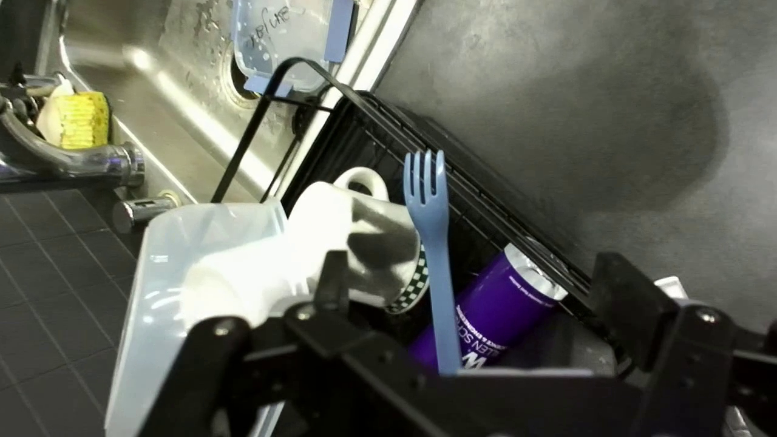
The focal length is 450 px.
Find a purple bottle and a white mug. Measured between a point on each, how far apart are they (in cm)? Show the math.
Purple bottle: pixel (511, 296), depth ~ 27.9 cm
White mug: pixel (346, 220), depth ~ 28.7 cm
Offset in the image plane ~ 11.4 cm
Depth offset = 28.7 - 27.9 = 0.8 cm
Total distance = sqrt(offset in the image plane**2 + depth offset**2) = sqrt(11.4**2 + 0.8**2) = 11.4 cm
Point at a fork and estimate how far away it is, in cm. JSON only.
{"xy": [425, 198], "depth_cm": 26.5}
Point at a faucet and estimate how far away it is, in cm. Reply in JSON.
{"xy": [41, 167], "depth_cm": 49.9}
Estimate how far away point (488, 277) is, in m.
0.291
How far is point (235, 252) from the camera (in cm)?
31.4
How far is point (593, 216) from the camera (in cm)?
33.8
